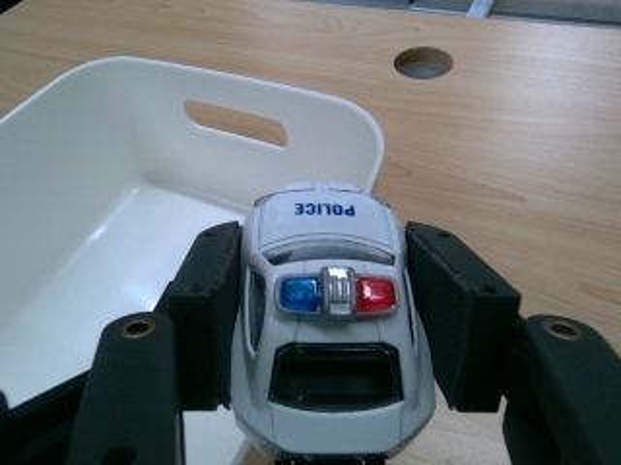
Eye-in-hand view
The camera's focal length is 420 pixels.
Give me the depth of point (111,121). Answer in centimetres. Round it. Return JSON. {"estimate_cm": 27}
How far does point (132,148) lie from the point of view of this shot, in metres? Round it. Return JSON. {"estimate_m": 0.29}
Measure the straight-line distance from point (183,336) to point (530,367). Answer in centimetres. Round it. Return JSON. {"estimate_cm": 5}
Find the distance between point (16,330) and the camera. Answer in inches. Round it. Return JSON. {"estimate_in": 10}
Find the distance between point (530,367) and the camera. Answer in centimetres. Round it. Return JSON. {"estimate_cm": 6}
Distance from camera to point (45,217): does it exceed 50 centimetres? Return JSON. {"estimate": false}
